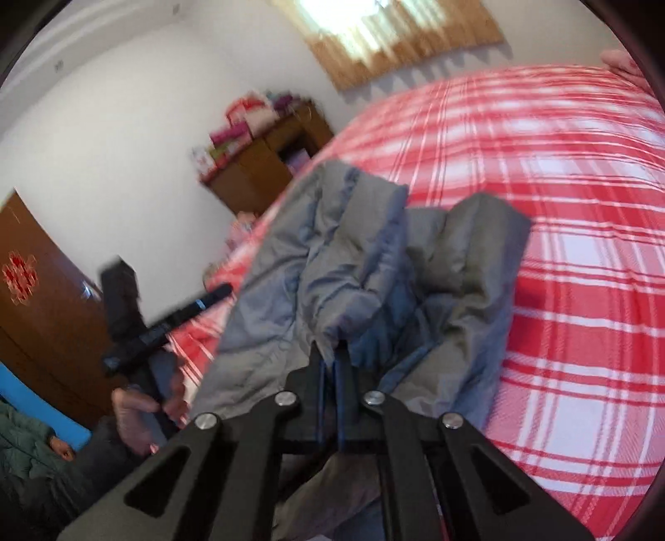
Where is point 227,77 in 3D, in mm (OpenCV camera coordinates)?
(-990, -2104, 1820)

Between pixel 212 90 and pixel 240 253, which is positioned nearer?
pixel 240 253

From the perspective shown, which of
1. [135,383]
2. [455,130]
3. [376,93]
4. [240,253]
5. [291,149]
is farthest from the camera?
[291,149]

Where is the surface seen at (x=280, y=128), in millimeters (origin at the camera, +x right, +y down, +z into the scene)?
(-346, -1223, 1731)

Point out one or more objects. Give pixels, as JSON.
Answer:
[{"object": "bed", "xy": [582, 249]}, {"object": "brown wardrobe", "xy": [37, 300]}, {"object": "grey jacket", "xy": [353, 266]}]

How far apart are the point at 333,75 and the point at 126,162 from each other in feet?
5.94

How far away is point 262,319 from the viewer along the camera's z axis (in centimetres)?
18.8

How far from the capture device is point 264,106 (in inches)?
73.42

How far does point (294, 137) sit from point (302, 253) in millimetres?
2128

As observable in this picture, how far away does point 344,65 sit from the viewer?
1496 mm

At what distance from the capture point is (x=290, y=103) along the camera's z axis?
1827mm

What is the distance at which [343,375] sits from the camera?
0.10 meters

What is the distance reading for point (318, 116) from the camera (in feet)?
6.53

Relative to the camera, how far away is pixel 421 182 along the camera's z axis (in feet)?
1.17

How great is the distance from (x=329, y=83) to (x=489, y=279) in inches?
93.82

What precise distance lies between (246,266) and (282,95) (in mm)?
2199

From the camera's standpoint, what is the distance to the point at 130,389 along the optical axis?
0.17 meters

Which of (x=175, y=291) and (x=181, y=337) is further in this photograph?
(x=175, y=291)
